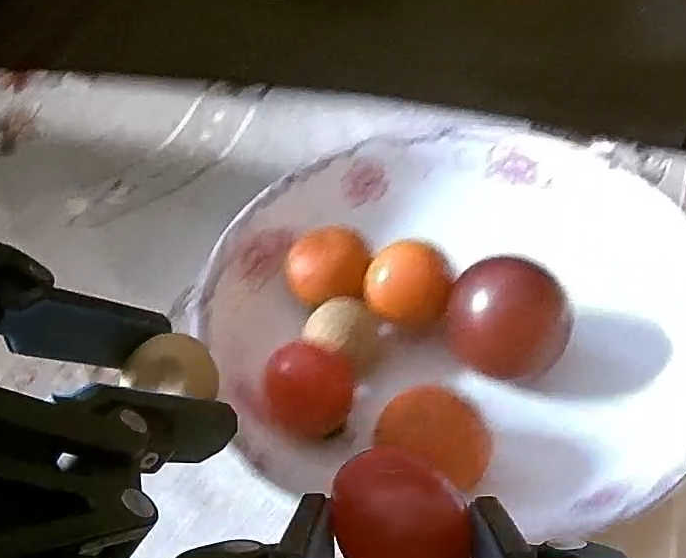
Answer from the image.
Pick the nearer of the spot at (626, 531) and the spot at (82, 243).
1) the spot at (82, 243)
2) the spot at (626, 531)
2

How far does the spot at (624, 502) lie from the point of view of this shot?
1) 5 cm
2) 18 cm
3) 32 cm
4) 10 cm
2

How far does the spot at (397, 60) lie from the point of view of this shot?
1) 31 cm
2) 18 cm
1

